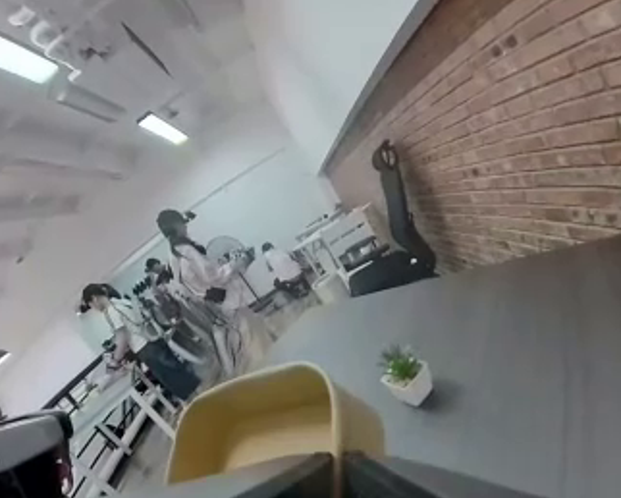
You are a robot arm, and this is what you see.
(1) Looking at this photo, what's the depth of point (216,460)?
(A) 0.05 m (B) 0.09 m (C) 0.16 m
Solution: (C) 0.16 m
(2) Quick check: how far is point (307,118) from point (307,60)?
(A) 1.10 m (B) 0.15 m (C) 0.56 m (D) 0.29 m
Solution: (A) 1.10 m
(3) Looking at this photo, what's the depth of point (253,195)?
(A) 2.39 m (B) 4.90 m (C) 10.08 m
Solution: (B) 4.90 m
